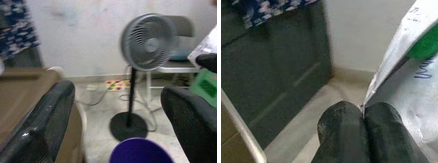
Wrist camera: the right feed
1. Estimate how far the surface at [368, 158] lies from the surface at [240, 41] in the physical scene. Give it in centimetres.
101.1
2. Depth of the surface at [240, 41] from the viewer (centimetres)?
100.7
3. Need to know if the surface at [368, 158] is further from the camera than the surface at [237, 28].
no
